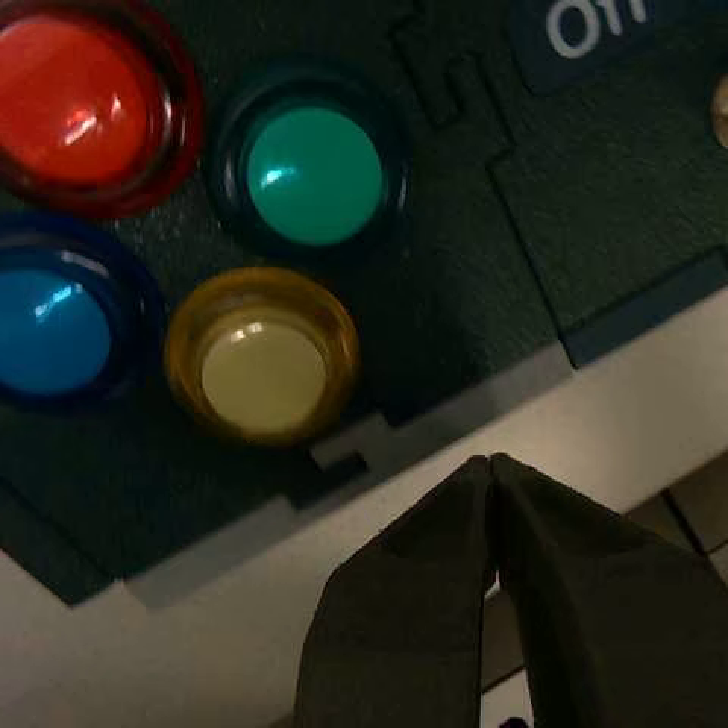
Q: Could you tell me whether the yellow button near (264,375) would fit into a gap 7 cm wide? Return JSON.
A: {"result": true}
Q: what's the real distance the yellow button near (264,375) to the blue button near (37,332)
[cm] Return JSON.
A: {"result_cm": 3.4}
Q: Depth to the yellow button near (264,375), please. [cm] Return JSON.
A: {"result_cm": 11.0}
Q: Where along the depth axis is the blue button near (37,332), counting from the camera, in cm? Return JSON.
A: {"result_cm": 9.9}
